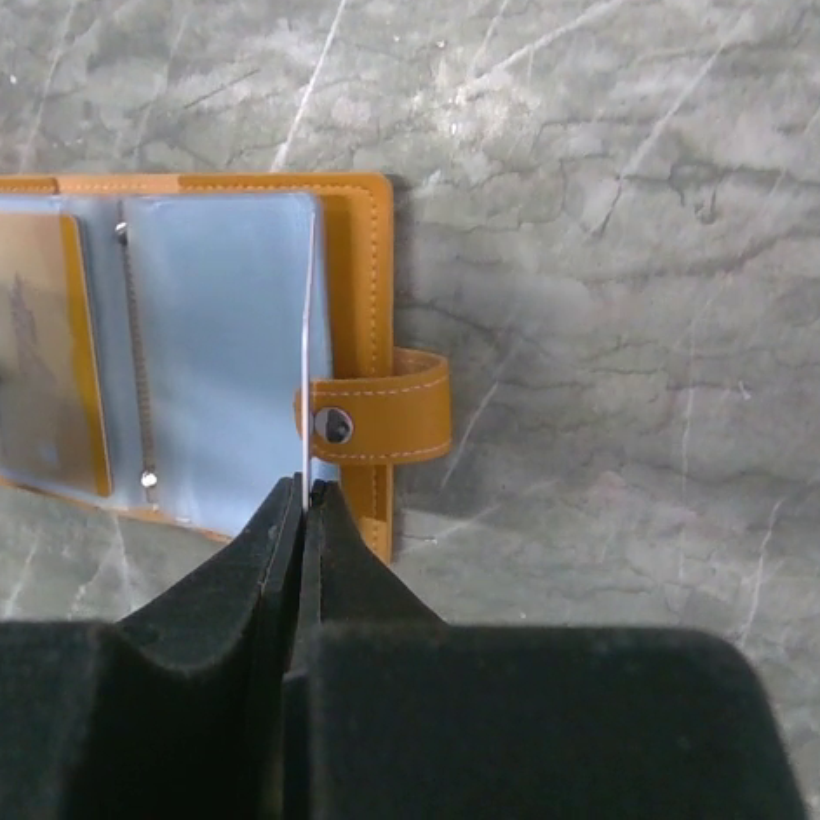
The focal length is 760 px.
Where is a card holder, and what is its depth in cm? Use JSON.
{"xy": [213, 241], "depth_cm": 19.0}
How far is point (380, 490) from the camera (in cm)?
19.3
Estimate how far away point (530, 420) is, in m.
0.178
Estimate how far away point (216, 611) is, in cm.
8.1
